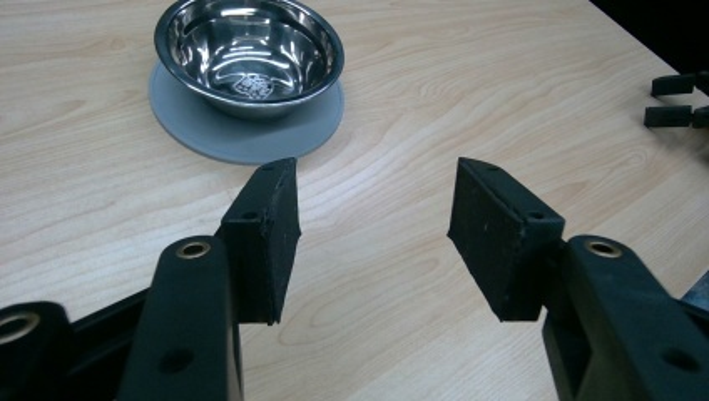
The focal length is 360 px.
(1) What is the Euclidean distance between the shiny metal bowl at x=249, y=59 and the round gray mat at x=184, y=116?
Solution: 8.1 centimetres.
